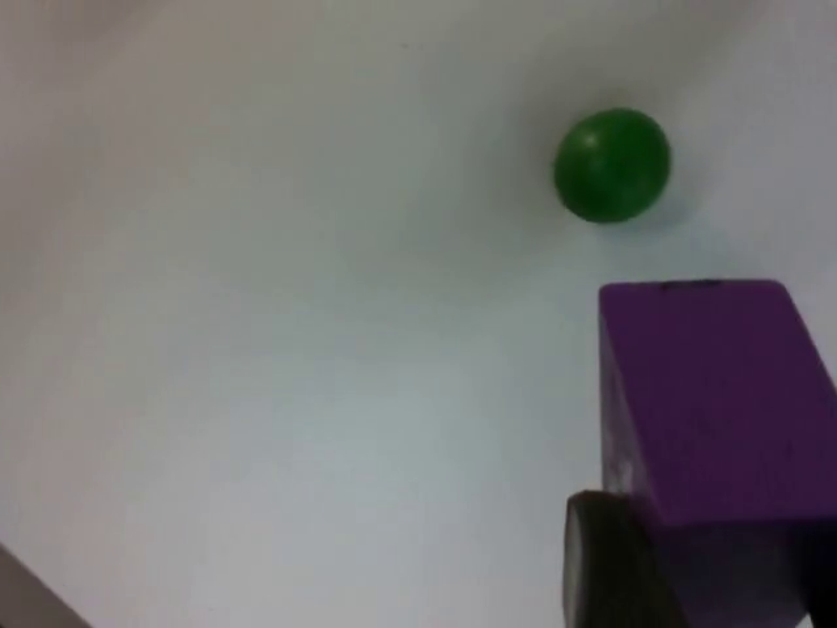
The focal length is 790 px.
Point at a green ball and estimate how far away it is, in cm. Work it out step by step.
Pixel: (614, 162)
Edges: (553, 165), (670, 165)
Size in the image = 670 - 553 = 117 px
Physical size ≈ 4.3 cm
Distance from the camera = focal length · physical size / size in the image = 790 · 4.3 / 117 = 29.0 cm
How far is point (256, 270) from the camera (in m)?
0.340
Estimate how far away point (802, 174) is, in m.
0.336
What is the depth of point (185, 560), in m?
0.348
